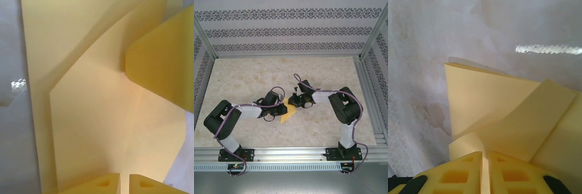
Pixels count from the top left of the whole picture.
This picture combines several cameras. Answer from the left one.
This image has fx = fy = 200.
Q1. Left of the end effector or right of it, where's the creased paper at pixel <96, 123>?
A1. left

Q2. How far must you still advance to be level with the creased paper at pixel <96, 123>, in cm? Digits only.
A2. 1.4

